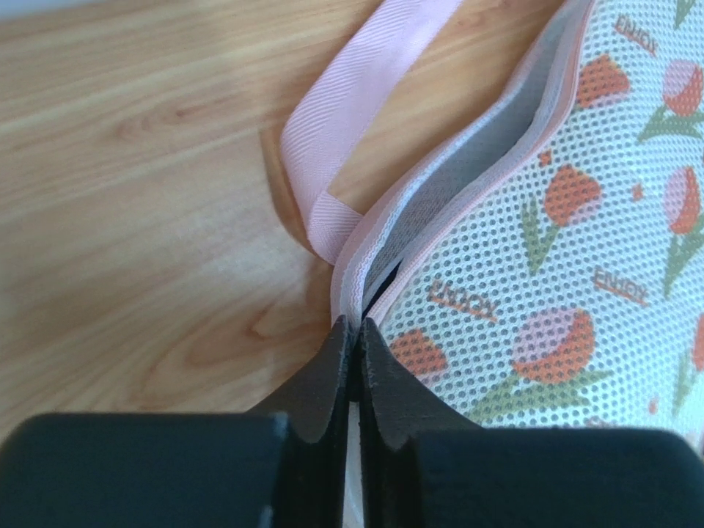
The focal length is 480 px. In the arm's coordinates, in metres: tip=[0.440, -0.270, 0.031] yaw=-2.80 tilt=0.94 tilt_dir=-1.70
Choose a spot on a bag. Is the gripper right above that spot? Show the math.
Bag: at (565, 261)
Spot straight below the gripper: (326, 320)
Offset right in the image ≈ 0.067 m
Offset up in the image ≈ 0.022 m
Image right, in the arm's axes = (cos(yaw), sin(yaw)) = (cos(-2.80), sin(-2.80)) = (-0.942, -0.335)
Image up, in the arm's axes = (-sin(yaw), cos(yaw)) = (0.335, -0.942)
Move = offset right × image right + offset up × image up = 0.067 × (-0.942, -0.335) + 0.022 × (0.335, -0.942) = (-0.056, -0.043) m
New position = tip + move = (0.440, -0.270) + (-0.056, -0.043) = (0.384, -0.313) m
Distance to move = √((-0.056)² + (-0.043)²) = 0.071 m
Lined up (within 0.02 m)? 0.071 ≥ 0.02, so no
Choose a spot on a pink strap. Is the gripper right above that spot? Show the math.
Pink strap: at (342, 101)
Spot straight below the gripper: (326, 320)
Offset right in the image ≈ 0.003 m
Offset up in the image ≈ 0.074 m
Image right, in the arm's axes = (cos(yaw), sin(yaw)) = (cos(-2.80), sin(-2.80)) = (-0.942, -0.335)
Image up, in the arm's axes = (-sin(yaw), cos(yaw)) = (0.335, -0.942)
Move = offset right × image right + offset up × image up = 0.003 × (-0.942, -0.335) + 0.074 × (0.335, -0.942) = (0.022, -0.071) m
New position = tip + move = (0.440, -0.270) + (0.022, -0.071) = (0.462, -0.341) m
Distance to move = √(0.022² + (-0.071)²) = 0.074 m
Lined up (within 0.02 m)? 0.074 ≥ 0.02, so no
